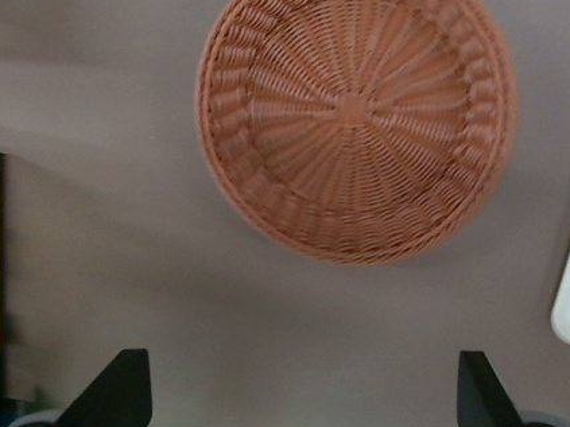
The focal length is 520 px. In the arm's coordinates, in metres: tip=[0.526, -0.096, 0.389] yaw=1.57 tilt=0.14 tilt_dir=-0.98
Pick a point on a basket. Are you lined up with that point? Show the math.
Basket: at (357, 92)
Going straight down, the gripper lands at: (375, 152)
Offset right in the image ~ -0.018 m
Offset up in the image ~ 0.060 m
Image right, in the arm's axes = (cos(yaw), sin(yaw)) = (cos(1.57), sin(1.57)) = (0.001, 1.000)
Image up, in the arm's axes = (-sin(yaw), cos(yaw)) = (-1.000, 0.001)
Move = offset right * image right + offset up * image up = -0.018 * (0.001, 1.000) + 0.060 * (-1.000, 0.001) = (-0.060, -0.018) m
Target = tip + move = (0.526, -0.096) + (-0.060, -0.018) = (0.466, -0.114) m
Length of the move = sqrt((-0.060)**2 + (-0.018)**2) = 0.063 m
Lined up (within 0.02 m)? 0.063 >= 0.02, so no
